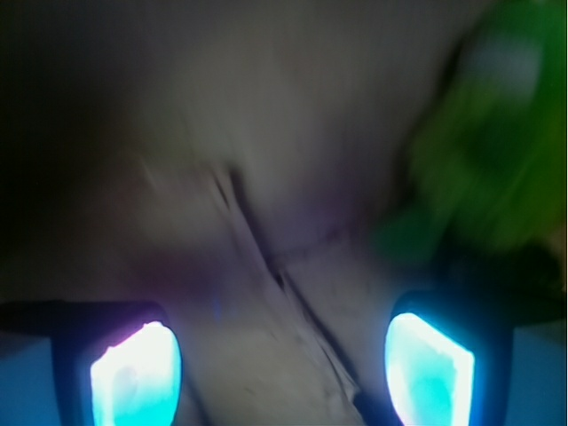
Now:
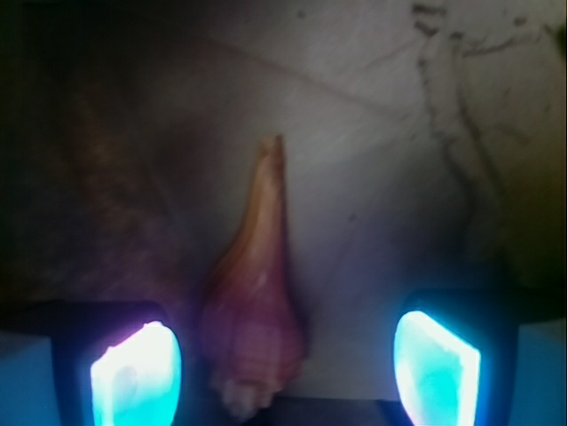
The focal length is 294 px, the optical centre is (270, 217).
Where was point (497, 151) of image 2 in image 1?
[336, 325]
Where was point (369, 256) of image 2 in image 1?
[272, 411]
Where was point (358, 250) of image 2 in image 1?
[262, 410]
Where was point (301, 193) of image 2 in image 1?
[208, 384]
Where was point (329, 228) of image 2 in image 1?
[237, 401]
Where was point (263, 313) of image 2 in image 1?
out of view
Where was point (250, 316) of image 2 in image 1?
out of view
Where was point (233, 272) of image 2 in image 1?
out of view
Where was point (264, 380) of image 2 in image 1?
out of view
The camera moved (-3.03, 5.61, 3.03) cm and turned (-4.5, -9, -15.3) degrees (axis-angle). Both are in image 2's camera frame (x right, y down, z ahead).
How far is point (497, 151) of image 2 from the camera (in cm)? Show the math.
Match in image 1: (336, 325)
Lens distortion: too large to triangulate
Depth by eye ≈ 7.4 cm
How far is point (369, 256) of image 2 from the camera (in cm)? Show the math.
Match in image 1: (272, 411)
Lens distortion: too large to triangulate
Depth by eye ≈ 8.7 cm
